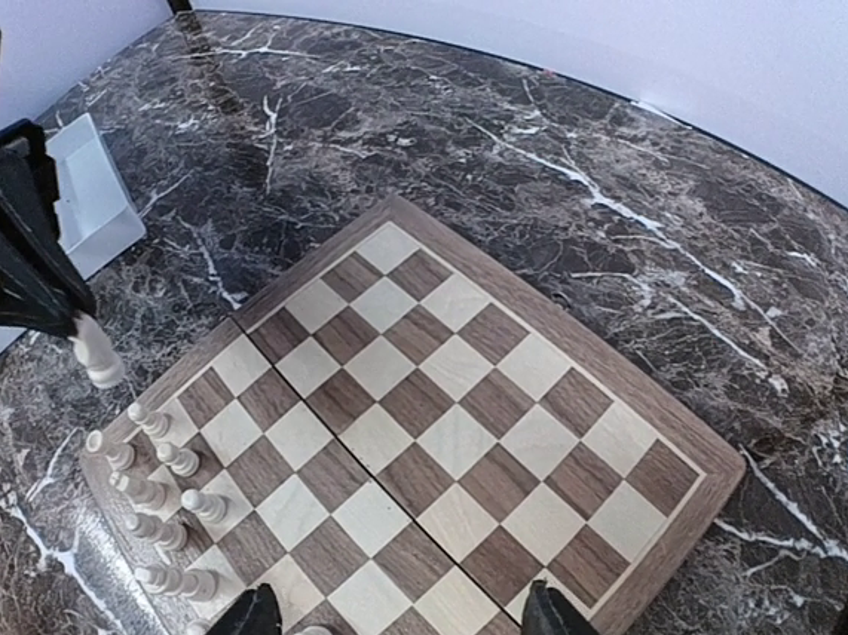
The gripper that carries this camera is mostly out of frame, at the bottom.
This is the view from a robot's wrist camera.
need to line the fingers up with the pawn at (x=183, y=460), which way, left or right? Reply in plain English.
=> Compared with the jaws, the pawn at (x=183, y=460) is off to the left.
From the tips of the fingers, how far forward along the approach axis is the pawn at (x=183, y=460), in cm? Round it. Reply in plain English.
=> The remaining forward travel before the fingers are even with the pawn at (x=183, y=460) is 15 centimetres.
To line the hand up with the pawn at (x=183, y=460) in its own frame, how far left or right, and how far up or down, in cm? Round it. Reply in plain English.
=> The alignment correction needed for the pawn at (x=183, y=460) in the gripper frame is 12 centimetres left and 8 centimetres down.
